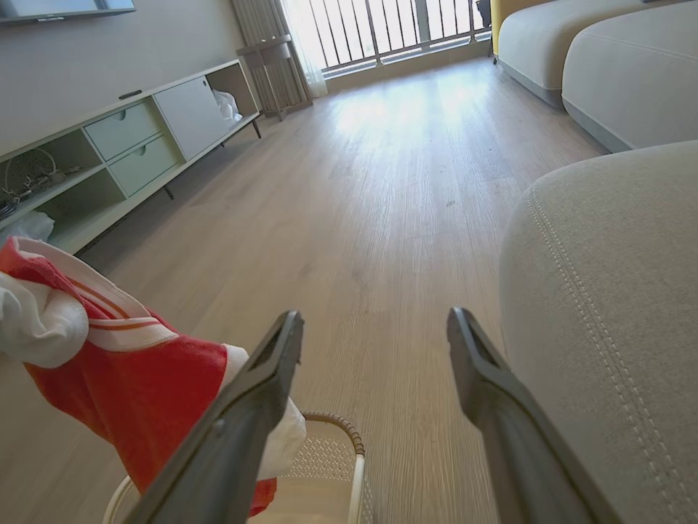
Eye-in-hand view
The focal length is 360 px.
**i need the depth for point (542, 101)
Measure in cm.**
Roughly 164.0 cm.

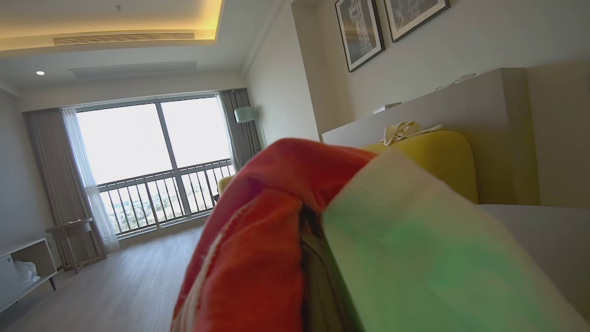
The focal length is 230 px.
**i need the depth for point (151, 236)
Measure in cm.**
Roughly 320.2 cm.

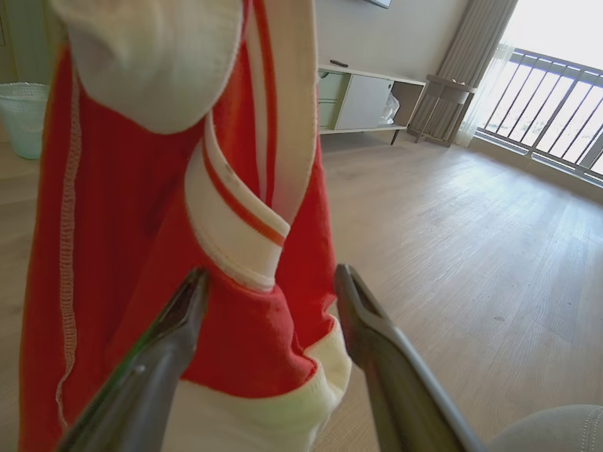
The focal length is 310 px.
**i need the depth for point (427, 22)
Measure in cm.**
Roughly 260.5 cm.

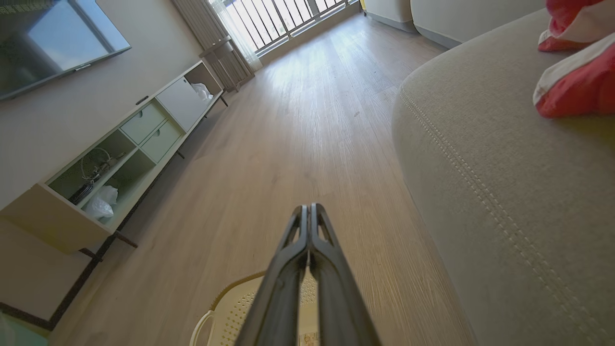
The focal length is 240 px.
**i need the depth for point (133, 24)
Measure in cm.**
Roughly 214.7 cm.

